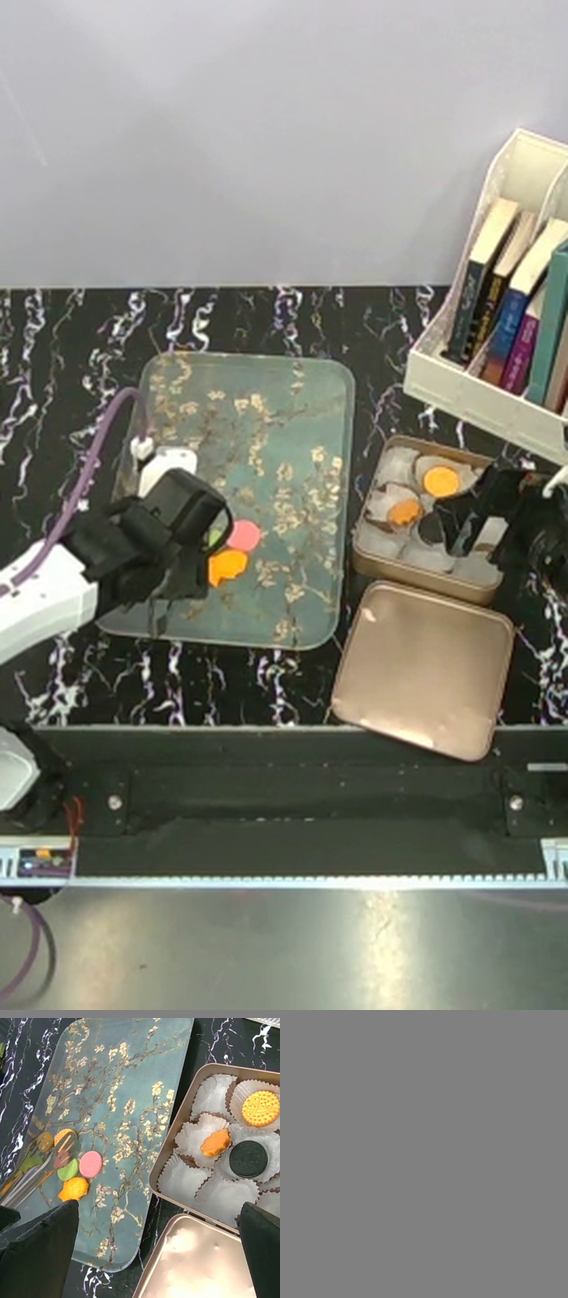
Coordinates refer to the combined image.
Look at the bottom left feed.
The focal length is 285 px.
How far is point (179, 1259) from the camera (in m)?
0.368
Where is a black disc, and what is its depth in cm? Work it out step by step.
Pixel: (248, 1159)
Edge pixels: (228, 1159), (267, 1159)
Size in pixels = 267 - 228 = 39 px
Real size ≈ 4.6 cm
Depth = focal length × real size / size in pixels = 285 × 4.6 / 39 = 33.6 cm
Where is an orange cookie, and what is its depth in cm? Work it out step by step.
Pixel: (215, 1143)
Edge pixels: (204, 1154), (228, 1132)
Size in pixels = √((228 - 204)² + (1154 - 1132)²) = 33 px
Real size ≈ 4.1 cm
Depth = focal length × real size / size in pixels = 285 × 4.1 / 33 = 35.4 cm
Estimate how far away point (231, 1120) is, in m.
0.367
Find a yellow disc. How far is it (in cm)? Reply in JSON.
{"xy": [261, 1108], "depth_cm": 35.8}
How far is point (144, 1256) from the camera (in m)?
0.392
